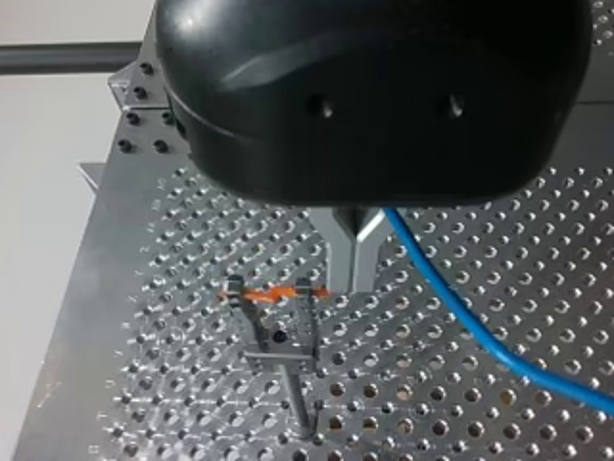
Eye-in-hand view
**What's the range from the camera to the point at 478,363? Measure in cm. Roughly is fine. Spell it out.**
Thirty-five centimetres

**Of the point at 162,387 and the point at 54,281, which lies nearer to the camera?**
The point at 162,387

**How far is the point at 152,275 from where the picture was taken? Measure in cm. Roughly is fine. Spell it out.**
Forty-one centimetres

**What distance separates the point at 542,277 from the camera? Measure in cm. Roughly is fine. Spell it out.**
Thirty-eight centimetres

**Which is further into the scene, the point at 613,216 or the point at 432,377?**
The point at 613,216

**How far is the point at 432,377 to the point at 613,216? Measure in cm. Roughly is fine. Spell it out.**
Eighteen centimetres

**Tell me how far it is between the point at 478,363 and the point at 162,387. Measure in cm. Roughly is fine. Spell it out.**
Twenty centimetres

